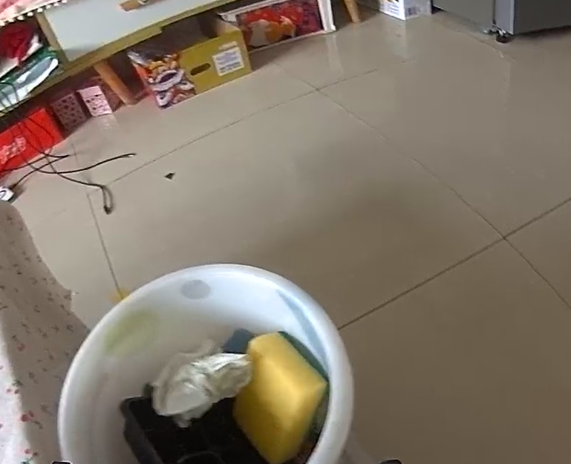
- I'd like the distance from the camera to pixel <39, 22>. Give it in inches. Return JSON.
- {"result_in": 37.3}
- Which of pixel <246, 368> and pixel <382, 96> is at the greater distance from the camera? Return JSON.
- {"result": "pixel <382, 96>"}
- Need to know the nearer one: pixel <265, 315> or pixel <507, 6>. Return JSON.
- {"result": "pixel <265, 315>"}
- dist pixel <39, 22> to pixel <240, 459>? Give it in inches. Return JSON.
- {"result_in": 43.7}
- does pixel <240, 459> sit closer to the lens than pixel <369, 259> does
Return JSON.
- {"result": true}
